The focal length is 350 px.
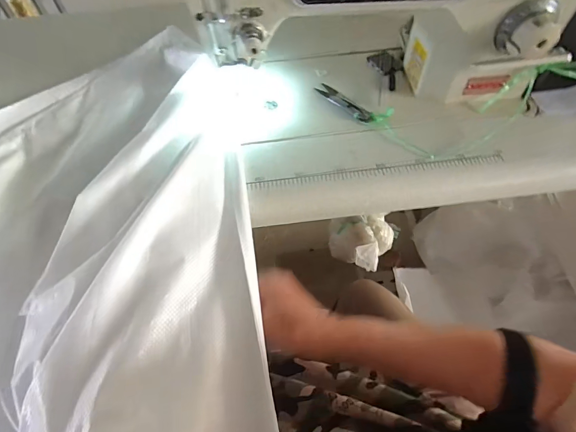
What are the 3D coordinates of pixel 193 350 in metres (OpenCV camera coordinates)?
(-0.079, 0.113, 0.293)

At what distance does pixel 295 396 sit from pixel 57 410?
0.839ft

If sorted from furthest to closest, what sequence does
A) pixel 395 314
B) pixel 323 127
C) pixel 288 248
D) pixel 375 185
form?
pixel 288 248 > pixel 395 314 > pixel 323 127 > pixel 375 185

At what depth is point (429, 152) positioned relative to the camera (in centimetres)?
42.7

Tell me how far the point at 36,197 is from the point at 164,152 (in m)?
0.15

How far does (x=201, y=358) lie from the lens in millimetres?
291

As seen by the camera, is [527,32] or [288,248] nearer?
[527,32]

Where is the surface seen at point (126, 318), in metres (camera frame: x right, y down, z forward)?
(-0.136, 0.086, 0.293)

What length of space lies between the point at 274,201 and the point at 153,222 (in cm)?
13.7

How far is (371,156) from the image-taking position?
1.413ft

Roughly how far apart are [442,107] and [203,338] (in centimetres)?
40.8

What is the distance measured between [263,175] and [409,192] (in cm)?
17.5

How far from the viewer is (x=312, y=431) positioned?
40.7cm

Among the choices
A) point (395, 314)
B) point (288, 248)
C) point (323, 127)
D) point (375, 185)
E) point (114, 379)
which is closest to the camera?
point (114, 379)

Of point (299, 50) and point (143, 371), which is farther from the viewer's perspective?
point (299, 50)

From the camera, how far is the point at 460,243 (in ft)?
2.77

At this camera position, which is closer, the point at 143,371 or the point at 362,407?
the point at 143,371

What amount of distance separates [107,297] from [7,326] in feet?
0.50

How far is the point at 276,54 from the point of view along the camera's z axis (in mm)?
547

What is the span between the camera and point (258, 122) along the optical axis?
47.0 centimetres

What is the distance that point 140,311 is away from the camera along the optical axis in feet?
0.97

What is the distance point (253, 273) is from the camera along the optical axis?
33.8 cm

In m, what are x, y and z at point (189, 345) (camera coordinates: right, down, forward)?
(-0.083, 0.109, 0.294)
